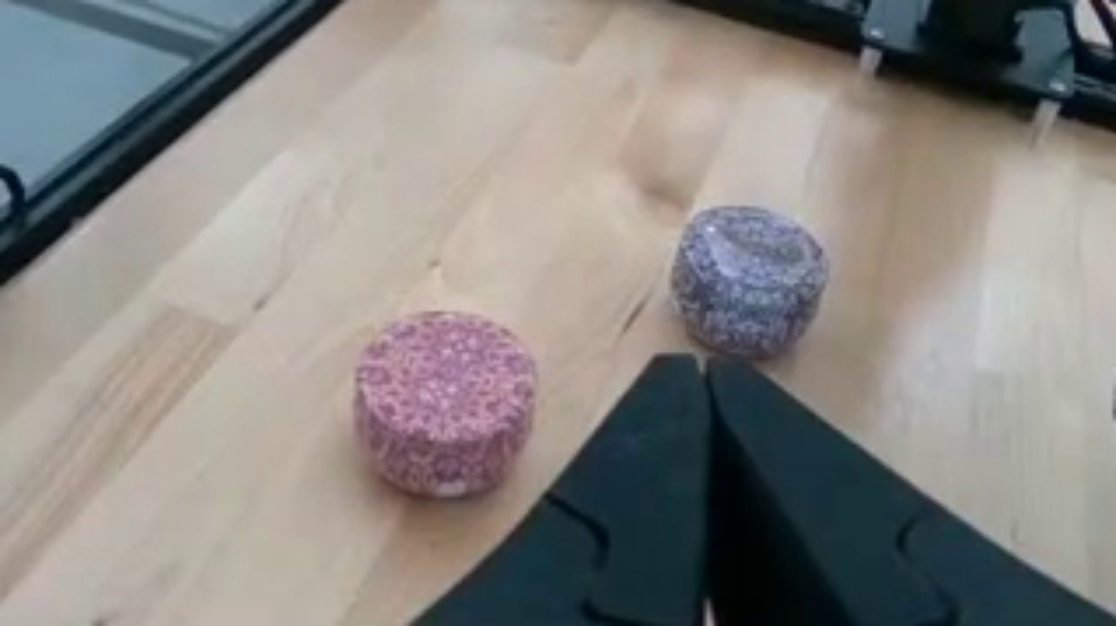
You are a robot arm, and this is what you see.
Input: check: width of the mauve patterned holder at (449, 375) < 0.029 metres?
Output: nope
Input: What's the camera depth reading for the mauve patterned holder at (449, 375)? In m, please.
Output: approx. 0.388 metres
